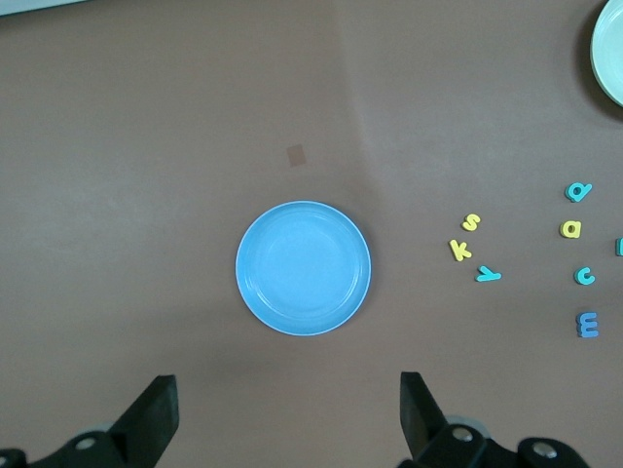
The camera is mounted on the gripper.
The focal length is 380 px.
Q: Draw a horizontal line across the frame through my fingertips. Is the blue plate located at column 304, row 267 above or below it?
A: above
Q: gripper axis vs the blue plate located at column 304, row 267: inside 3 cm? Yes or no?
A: yes
